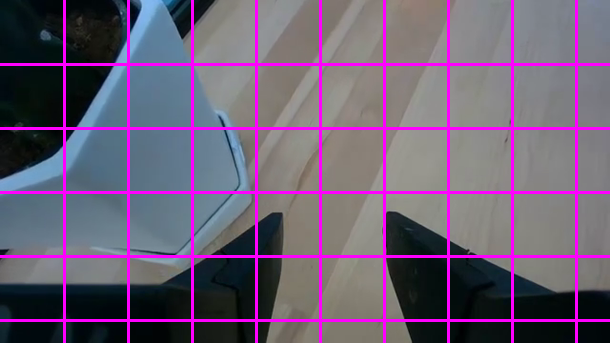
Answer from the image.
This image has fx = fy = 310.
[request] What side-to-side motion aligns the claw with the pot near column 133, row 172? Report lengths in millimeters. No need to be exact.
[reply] left 79mm
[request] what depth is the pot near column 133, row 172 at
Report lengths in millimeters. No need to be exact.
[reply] 122mm
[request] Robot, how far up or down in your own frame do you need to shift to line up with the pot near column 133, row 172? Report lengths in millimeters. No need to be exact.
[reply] up 15mm
